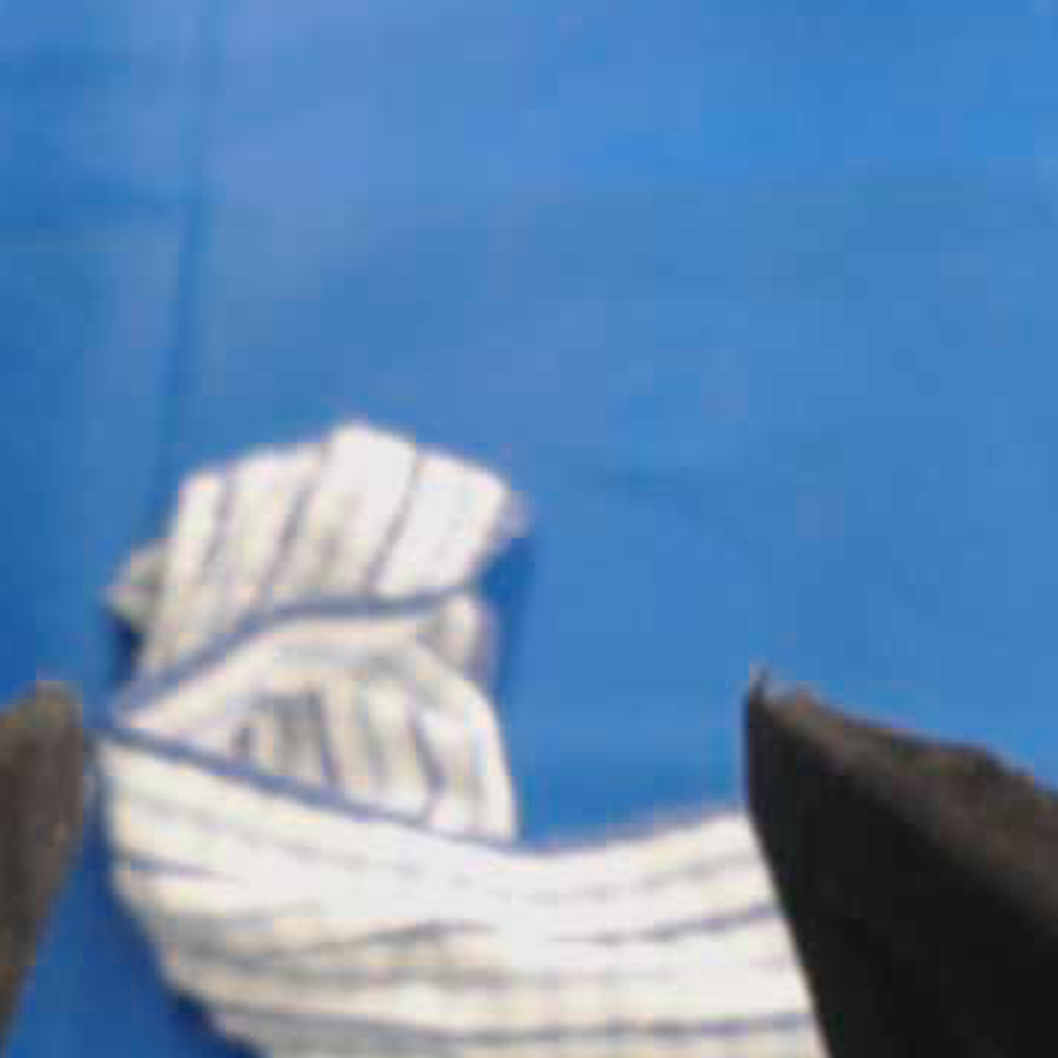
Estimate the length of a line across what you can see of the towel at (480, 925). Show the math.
Real span: about 12.3 cm
Edge pixels: (250, 1052), (672, 820)
Span in the image = sqrt((672 - 250)^2 + (1052 - 820)^2) = 482 px
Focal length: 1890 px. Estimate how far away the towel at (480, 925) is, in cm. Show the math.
Depth = focal length * real span / span in the image = 1890 * 12.3 / 482 = 48.2 cm
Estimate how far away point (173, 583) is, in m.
0.512
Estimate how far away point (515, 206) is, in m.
0.592
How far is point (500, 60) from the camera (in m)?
0.621
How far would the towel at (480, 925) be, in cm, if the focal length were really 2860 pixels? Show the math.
Depth = focal length * real span / span in the image = 2860 * 12.3 / 482 = 73.0 cm
